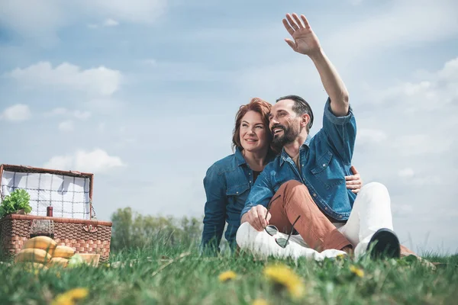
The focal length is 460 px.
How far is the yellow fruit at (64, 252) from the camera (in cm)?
295.1
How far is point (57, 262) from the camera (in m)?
2.807
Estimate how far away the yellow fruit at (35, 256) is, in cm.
283.0
